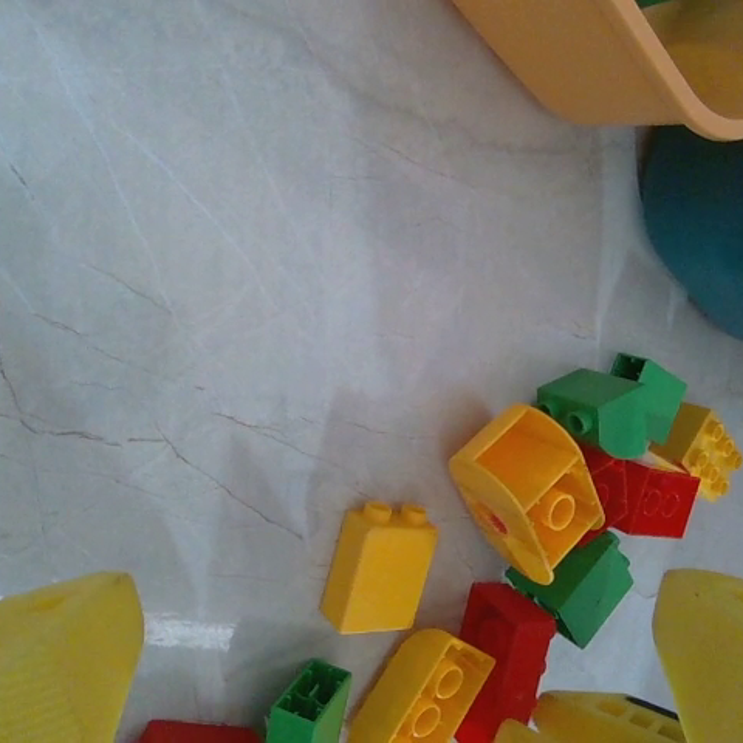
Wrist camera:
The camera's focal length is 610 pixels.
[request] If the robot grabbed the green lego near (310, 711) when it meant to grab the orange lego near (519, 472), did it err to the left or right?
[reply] Left.
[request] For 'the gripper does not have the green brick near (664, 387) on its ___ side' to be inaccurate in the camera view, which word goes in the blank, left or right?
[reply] Right.
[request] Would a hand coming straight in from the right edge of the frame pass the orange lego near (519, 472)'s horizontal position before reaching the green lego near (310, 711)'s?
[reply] Yes.
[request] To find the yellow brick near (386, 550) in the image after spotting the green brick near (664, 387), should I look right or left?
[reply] Left.
